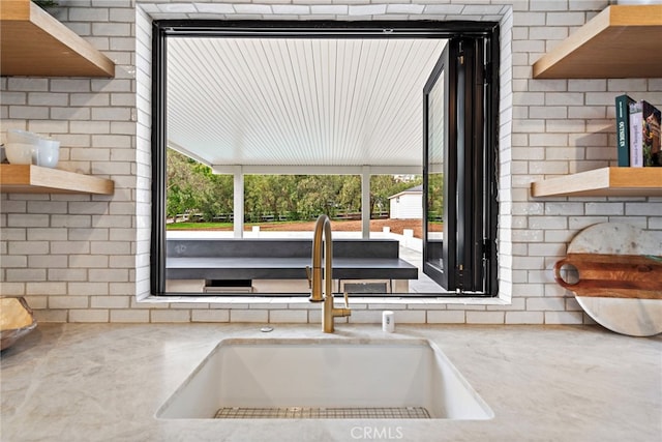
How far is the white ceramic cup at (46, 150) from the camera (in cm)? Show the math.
Endpoints: (47, 137), (47, 167)
Actual size ~ 9.2 cm
Size in the image = 167 - 137 = 30 px
Focal length ~ 410 px
Distance = focal length * actual size / size in the image = 410 * 9.2 / 30 = 125.7 cm
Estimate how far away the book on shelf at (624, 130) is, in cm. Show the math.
Endpoints: (625, 94), (625, 167)
Actual size ~ 21.7 cm
Size in the image = 167 - 94 = 73 px
Distance = focal length * actual size / size in the image = 410 * 21.7 / 73 = 121.9 cm
